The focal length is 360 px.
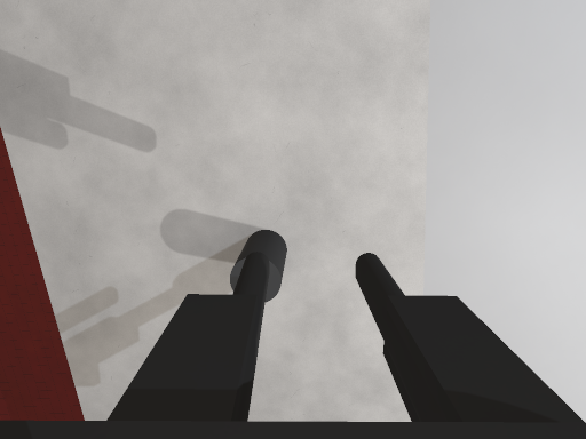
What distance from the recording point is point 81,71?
0.832 ft

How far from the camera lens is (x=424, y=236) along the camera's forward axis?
0.27 meters

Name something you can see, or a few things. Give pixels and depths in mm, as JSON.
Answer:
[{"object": "cylinder", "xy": [272, 250], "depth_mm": 243}]

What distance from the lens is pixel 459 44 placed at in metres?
0.24

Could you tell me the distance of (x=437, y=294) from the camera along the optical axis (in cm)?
28.7

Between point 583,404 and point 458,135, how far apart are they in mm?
262

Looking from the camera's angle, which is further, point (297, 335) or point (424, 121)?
point (297, 335)

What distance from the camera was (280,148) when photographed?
10.29 inches

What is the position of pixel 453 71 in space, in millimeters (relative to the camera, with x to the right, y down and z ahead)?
(109, -100, 242)

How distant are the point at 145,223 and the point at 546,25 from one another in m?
0.31

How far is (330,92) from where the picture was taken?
0.818ft

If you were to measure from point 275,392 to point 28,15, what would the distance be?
1.137 ft

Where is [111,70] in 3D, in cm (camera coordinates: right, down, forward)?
(-12.8, -10.5, 25.2)

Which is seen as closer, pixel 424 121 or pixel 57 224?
pixel 424 121

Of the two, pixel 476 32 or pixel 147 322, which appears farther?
pixel 147 322

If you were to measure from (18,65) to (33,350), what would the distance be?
122.5 centimetres

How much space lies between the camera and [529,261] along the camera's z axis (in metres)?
0.28

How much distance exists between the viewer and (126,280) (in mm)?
297
